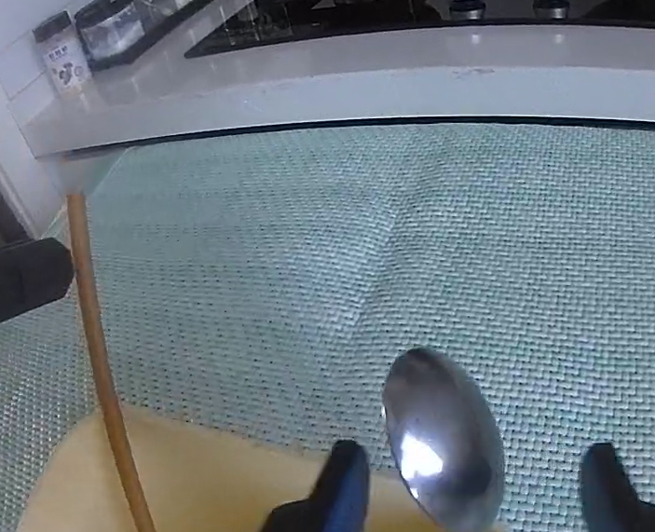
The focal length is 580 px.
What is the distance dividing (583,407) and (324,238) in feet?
0.739

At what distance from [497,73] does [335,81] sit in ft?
0.475

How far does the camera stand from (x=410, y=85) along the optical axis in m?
0.475

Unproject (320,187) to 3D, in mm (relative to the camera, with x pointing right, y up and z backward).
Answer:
(-7, 64, -470)

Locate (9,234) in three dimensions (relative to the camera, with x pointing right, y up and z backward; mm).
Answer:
(-493, 54, -780)

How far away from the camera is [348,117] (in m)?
0.519

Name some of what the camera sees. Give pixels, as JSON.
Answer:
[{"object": "steel spoon", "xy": [444, 442]}]

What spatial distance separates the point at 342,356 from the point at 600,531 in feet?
0.853

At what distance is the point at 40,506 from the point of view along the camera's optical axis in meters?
0.174

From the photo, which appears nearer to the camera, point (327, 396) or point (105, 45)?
point (327, 396)

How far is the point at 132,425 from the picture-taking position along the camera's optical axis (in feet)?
0.592

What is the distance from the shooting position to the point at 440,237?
1.287ft

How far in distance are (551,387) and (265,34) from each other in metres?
0.517

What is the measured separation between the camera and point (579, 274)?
0.331m

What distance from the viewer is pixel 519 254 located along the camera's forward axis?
35.9 cm

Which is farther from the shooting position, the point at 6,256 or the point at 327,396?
the point at 327,396

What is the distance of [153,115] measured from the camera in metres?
0.608

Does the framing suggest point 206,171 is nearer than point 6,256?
No
